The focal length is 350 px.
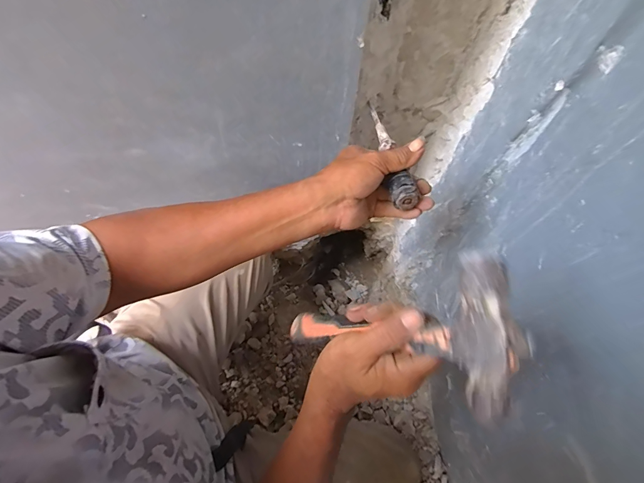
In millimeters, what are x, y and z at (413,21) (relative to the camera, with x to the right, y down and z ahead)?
(115, -278, 446)

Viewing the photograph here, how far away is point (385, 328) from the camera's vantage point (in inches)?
11.53

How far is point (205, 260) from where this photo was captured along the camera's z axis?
0.359 m

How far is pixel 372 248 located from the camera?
1.021 m

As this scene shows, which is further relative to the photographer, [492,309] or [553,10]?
[553,10]

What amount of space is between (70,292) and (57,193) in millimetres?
410

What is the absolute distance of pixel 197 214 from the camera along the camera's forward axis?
1.168 feet

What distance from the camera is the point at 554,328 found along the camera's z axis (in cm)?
35.3

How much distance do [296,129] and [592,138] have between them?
0.340 m

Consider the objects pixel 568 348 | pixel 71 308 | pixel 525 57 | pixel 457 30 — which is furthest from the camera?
pixel 457 30

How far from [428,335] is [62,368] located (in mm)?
289

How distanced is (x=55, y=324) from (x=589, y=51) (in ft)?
1.624

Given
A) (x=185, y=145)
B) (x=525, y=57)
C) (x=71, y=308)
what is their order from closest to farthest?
(x=71, y=308) < (x=525, y=57) < (x=185, y=145)

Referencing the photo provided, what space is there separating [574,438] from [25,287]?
479 millimetres

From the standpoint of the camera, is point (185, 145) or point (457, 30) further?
point (185, 145)

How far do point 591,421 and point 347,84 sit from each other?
0.424m

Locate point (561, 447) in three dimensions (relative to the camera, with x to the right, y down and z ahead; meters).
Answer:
(0.233, 0.201, 0.344)

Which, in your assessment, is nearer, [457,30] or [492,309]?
[492,309]

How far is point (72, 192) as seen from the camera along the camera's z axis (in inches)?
23.70

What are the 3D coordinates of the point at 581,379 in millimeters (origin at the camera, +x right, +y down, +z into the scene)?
(233, 124, 317)

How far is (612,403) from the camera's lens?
0.936 feet

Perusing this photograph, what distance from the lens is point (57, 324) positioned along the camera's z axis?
0.293m

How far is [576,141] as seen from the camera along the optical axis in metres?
0.322
